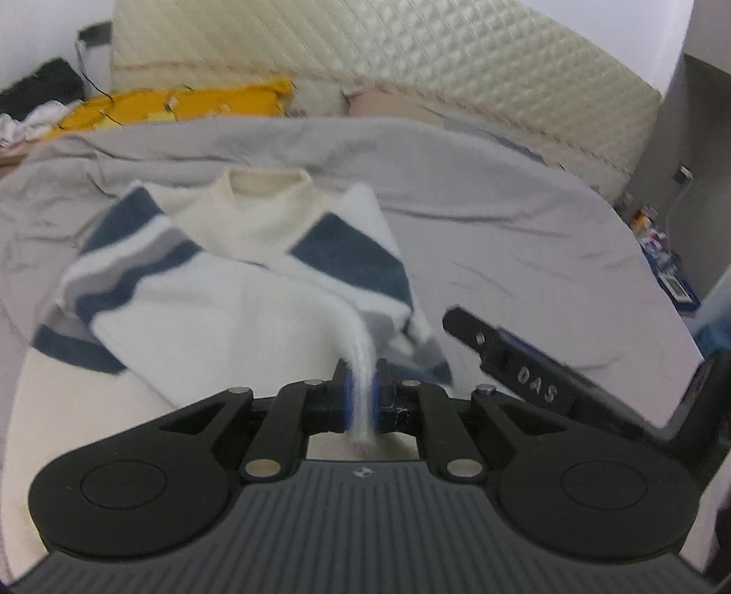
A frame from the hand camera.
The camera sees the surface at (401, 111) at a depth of 0.80 m.
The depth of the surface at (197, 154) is 0.57 m.
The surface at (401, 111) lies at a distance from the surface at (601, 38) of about 0.81 m.
